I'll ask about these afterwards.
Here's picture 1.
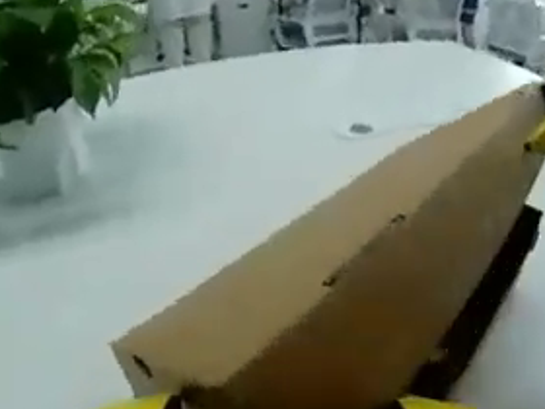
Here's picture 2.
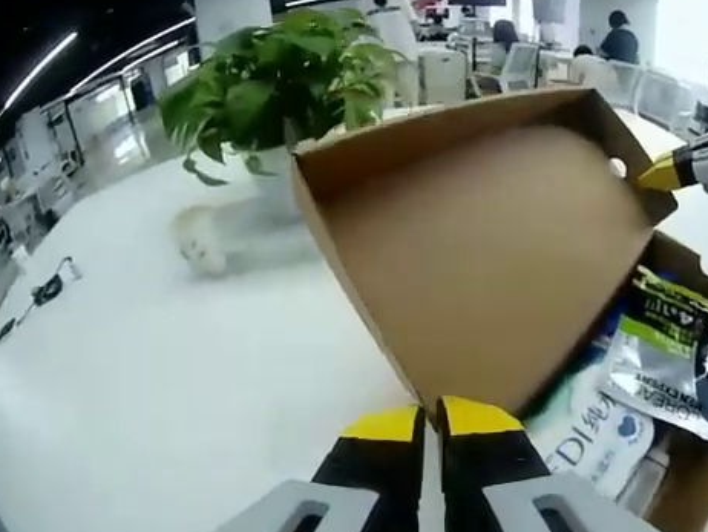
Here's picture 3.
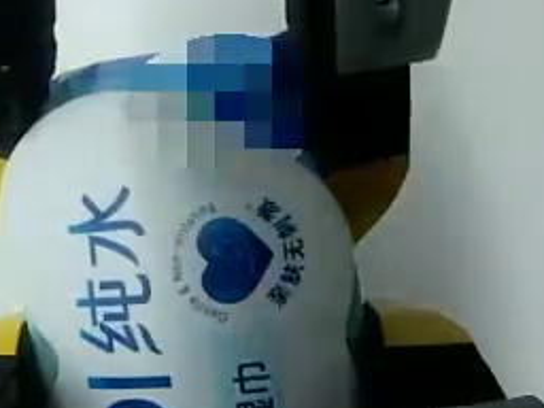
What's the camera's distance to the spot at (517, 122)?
Close to 8.5 inches.

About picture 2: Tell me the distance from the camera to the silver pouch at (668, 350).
It's 5.9 inches away.

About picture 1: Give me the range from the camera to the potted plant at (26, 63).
Its depth is about 16.5 inches.

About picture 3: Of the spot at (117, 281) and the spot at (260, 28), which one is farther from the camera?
The spot at (260, 28) is the farther one.

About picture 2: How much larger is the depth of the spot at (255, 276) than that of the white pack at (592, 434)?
by 10.8 inches

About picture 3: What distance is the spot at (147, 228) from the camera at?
Approximately 3.3 inches.

